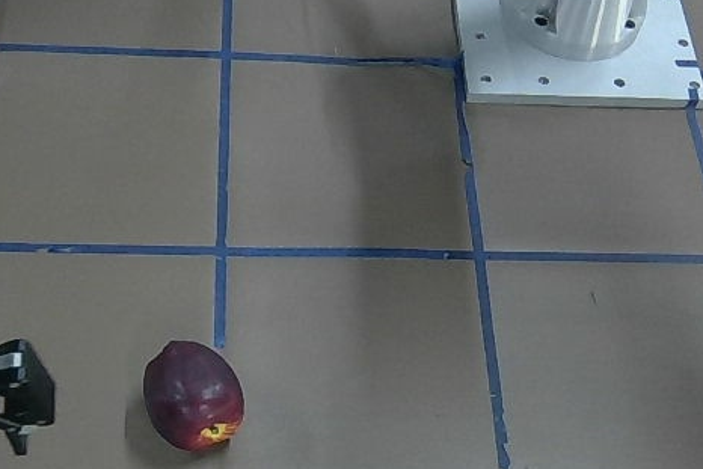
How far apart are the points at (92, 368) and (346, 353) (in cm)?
22.0
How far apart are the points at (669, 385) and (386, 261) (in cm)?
27.3
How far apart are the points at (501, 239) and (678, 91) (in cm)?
27.5
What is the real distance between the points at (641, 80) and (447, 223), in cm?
28.2
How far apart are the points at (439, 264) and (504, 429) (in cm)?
17.3
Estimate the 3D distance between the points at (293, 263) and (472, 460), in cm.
24.5
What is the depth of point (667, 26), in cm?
112.9
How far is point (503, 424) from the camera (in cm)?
89.8
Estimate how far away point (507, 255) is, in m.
0.98
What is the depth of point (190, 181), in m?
1.01
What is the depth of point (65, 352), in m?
0.91
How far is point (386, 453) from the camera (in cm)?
87.4
